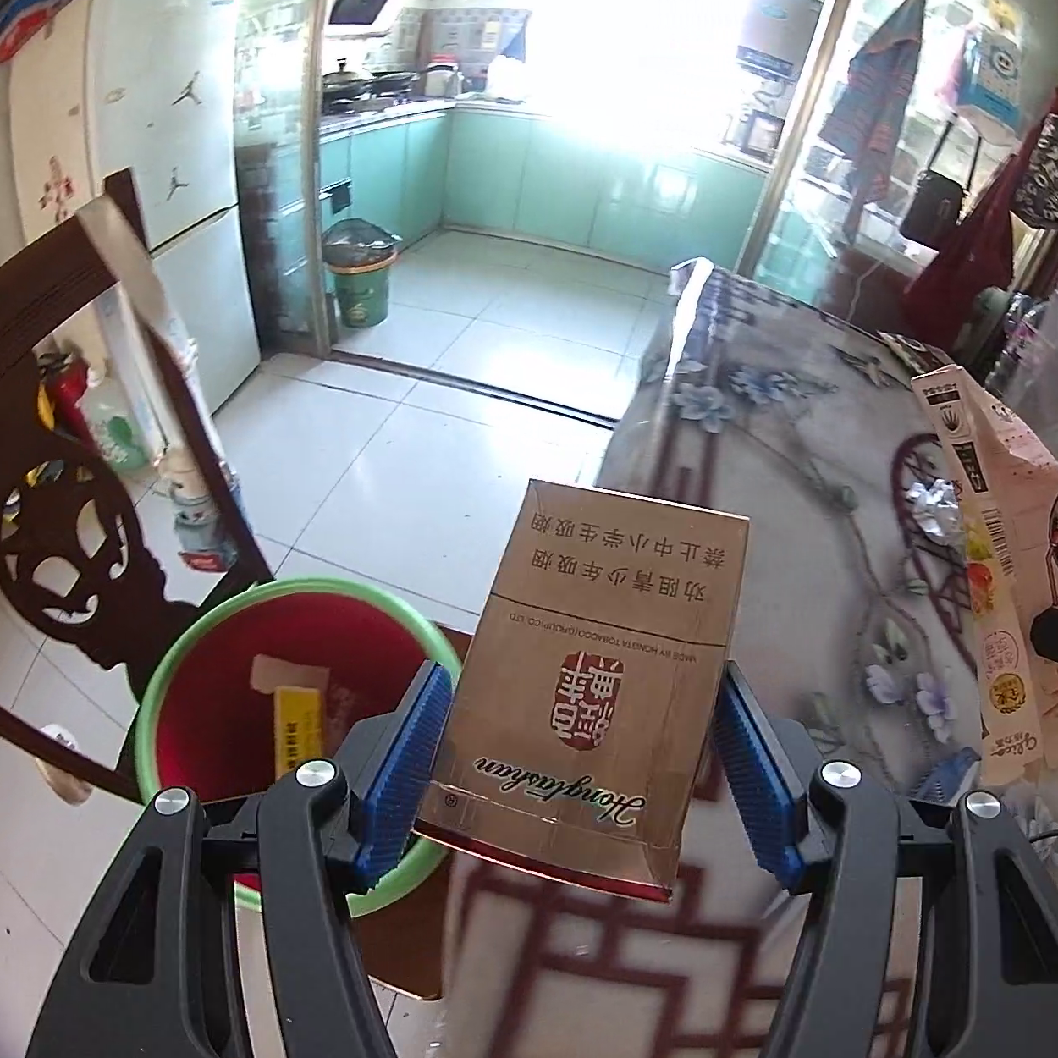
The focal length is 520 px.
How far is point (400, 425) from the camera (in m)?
1.418
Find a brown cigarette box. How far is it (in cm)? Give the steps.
Pixel: (595, 663)
Edge pixels: (468, 656), (711, 713)
Size in pixels = sqrt((711 - 468)^2 + (713 - 656)^2) = 250 px
Physical size ≈ 5.2 cm
Depth = focal length * physical size / size in pixels = 520 * 5.2 / 250 = 10.8 cm
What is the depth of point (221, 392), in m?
1.326
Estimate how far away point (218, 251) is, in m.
1.045
